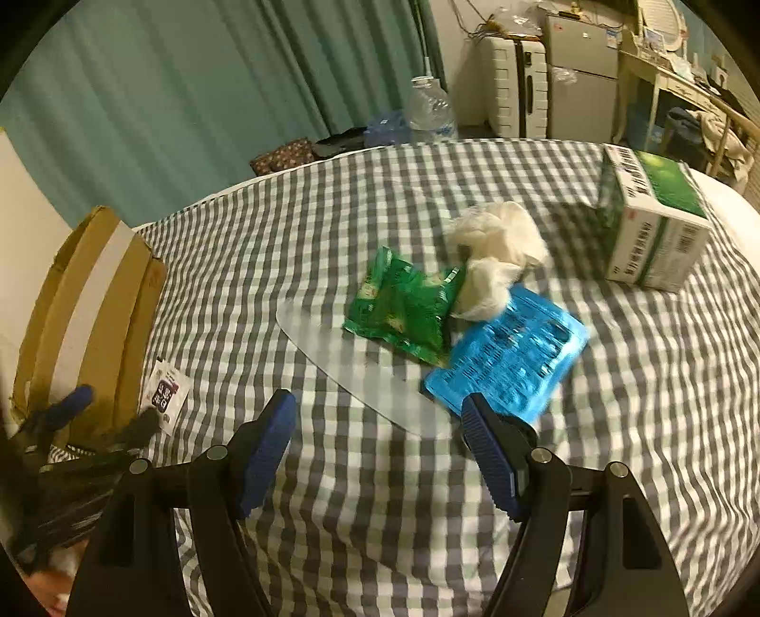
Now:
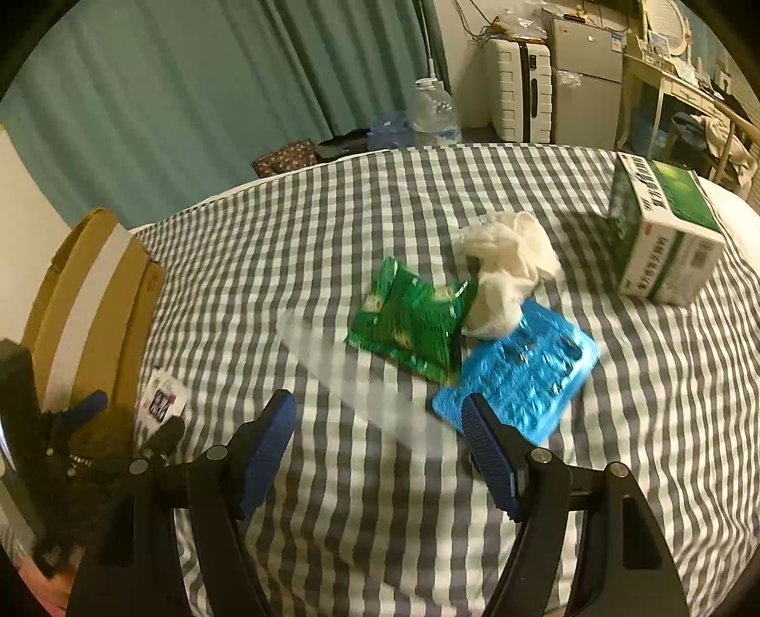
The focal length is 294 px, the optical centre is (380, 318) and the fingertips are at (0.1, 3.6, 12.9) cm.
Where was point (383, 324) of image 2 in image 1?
[377, 310]
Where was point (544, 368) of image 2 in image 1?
[533, 349]
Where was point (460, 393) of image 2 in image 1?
[452, 374]
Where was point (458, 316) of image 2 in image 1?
[449, 301]
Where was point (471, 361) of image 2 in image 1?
[462, 344]
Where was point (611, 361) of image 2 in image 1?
[600, 344]
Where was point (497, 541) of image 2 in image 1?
[491, 520]
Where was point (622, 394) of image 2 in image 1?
[611, 375]
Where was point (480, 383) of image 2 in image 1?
[472, 364]
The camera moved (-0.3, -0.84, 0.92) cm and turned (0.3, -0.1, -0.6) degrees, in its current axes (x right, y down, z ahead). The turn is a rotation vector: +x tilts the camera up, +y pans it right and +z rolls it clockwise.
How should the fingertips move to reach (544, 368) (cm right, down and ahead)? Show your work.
Match in image 1: (533, 349)
Lens distortion: too large to triangulate
Estimated depth: about 15.2 cm
Right of the camera: about 9.7 cm
Down from the camera: about 2.9 cm
Offset = (right, down, depth) - fingertips = (9.7, 2.9, 15.2) - (0.1, 3.6, 12.9) = (9.6, -0.7, 2.3) cm
Between the fingers? no
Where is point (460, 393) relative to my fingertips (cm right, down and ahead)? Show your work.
Match in image 1: (452, 374)
Lens distortion: too large to triangulate
Estimated depth: about 16.2 cm
Right of the camera: about 4.6 cm
Down from the camera: about 4.4 cm
Offset = (right, down, depth) - fingertips = (4.6, 4.4, 16.2) - (0.1, 3.6, 12.9) = (4.5, 0.8, 3.3) cm
Between the fingers? no
